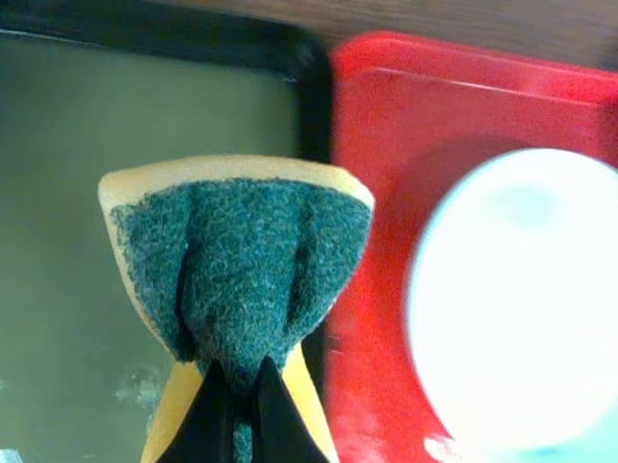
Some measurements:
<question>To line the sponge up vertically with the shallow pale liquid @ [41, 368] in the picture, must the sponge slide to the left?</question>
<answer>yes</answer>
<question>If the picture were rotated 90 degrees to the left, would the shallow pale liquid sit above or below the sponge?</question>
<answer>below</answer>
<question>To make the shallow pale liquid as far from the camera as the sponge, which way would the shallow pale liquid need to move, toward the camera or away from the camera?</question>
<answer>toward the camera</answer>
